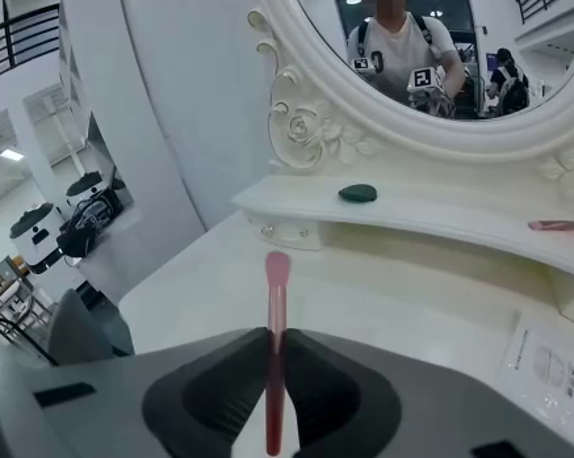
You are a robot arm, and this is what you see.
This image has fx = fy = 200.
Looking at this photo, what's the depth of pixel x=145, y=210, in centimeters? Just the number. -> 75.0
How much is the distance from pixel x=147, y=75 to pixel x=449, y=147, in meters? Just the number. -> 1.025
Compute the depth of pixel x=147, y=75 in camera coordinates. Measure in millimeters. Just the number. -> 592
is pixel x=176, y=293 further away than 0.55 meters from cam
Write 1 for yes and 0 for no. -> 0
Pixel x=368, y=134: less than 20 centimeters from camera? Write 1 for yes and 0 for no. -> 0
